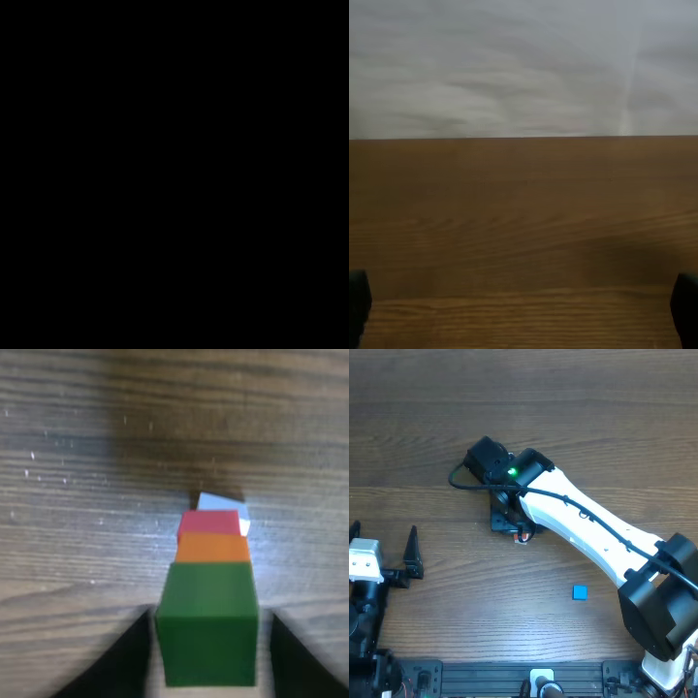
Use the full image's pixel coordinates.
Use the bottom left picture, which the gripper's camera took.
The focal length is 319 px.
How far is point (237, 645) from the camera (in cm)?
8.2
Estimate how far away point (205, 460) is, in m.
0.167
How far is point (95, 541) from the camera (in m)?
0.186
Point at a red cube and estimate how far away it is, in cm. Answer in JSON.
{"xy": [210, 525], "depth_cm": 13.2}
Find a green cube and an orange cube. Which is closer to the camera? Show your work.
Green cube: pixel (207, 611), depth ~ 8.2 cm
Orange cube: pixel (211, 548), depth ~ 11.4 cm
Depths: 8.2 < 11.4
Closer to the camera: green cube
